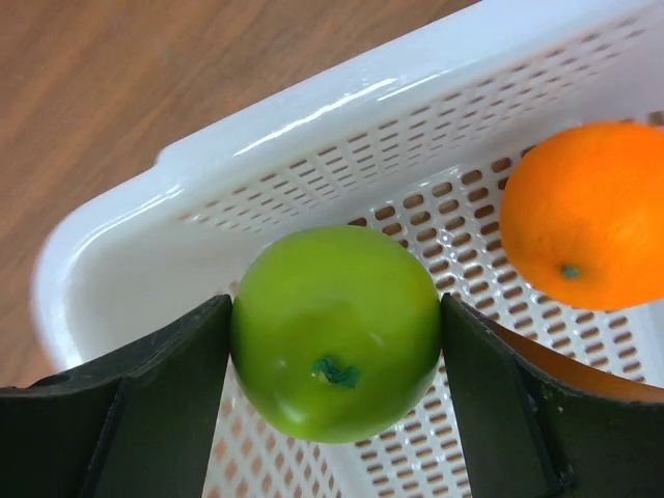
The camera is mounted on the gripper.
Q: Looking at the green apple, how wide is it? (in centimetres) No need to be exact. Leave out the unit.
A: 7
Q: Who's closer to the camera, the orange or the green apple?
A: green apple
